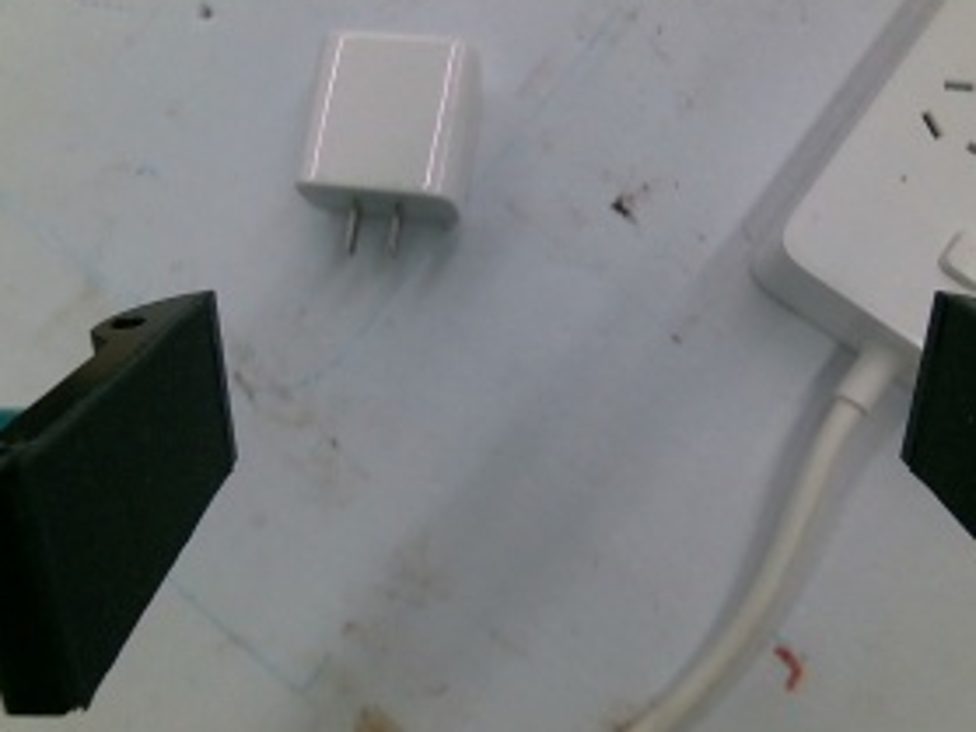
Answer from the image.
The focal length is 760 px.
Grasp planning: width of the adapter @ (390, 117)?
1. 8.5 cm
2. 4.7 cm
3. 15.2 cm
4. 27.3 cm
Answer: 2
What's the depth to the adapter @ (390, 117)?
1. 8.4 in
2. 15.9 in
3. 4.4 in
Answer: 1
